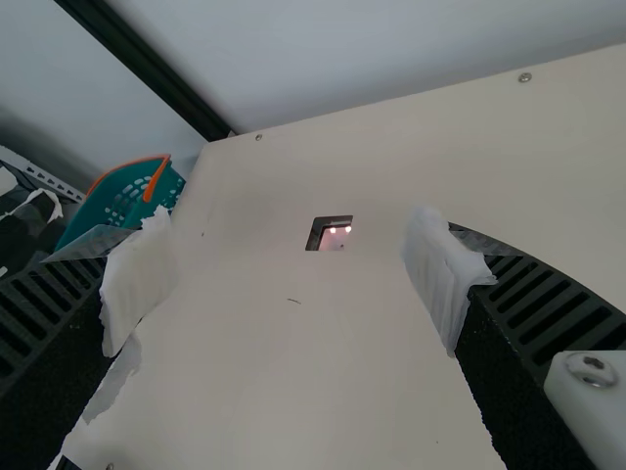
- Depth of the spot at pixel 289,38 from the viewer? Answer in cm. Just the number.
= 59.1
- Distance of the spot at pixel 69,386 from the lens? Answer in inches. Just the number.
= 3.0
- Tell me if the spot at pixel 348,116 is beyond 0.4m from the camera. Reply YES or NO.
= YES.
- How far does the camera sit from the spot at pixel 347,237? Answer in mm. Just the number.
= 488
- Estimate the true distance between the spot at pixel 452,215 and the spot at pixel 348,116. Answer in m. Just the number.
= 0.266
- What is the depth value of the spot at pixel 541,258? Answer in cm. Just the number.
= 35.0
